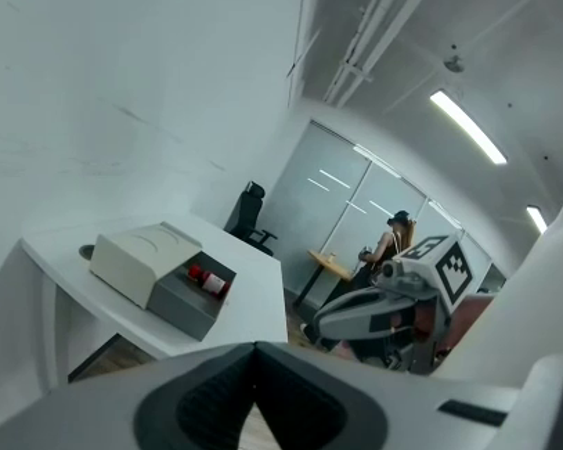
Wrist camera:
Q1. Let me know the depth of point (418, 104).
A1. Around 92.1 inches.

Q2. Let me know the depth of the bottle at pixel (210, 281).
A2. Around 17.9 inches.

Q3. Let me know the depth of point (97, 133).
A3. Around 12.6 inches.

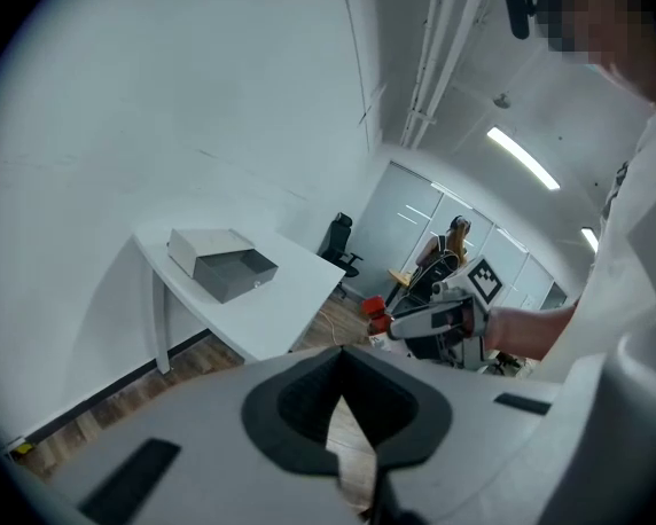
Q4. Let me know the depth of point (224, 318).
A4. Around 13.4 inches.

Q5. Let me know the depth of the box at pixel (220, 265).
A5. Around 18.1 inches.

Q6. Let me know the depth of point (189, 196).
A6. Around 19.7 inches.

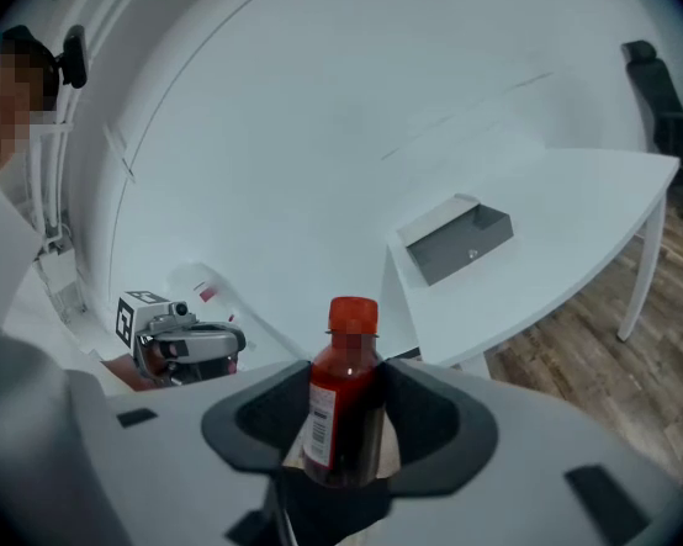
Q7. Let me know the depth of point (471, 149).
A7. Around 20.8 inches.

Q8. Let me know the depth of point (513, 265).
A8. Around 10.9 inches.

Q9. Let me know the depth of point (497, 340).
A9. Around 8.8 inches.

